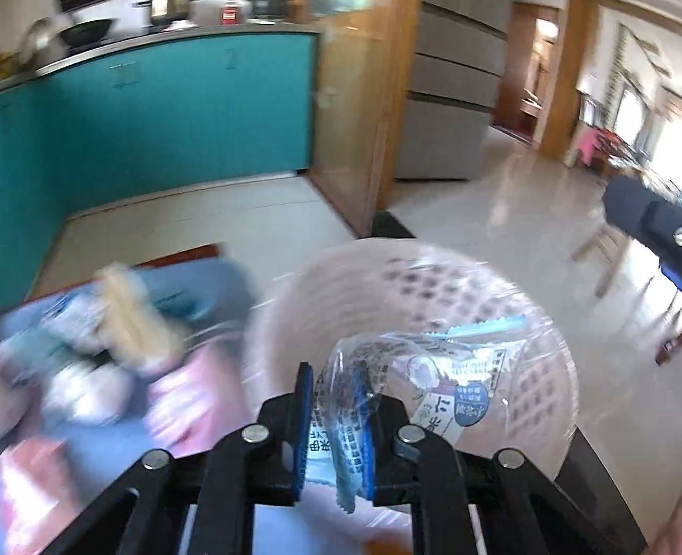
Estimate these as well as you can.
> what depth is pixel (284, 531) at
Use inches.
6.3 in
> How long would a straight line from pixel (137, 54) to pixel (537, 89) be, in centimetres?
452.9 cm
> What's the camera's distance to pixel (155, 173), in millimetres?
1277 mm
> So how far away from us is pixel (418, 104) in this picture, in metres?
1.418 m
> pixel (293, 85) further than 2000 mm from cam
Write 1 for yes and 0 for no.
0
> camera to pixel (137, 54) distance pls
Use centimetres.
90.3 cm
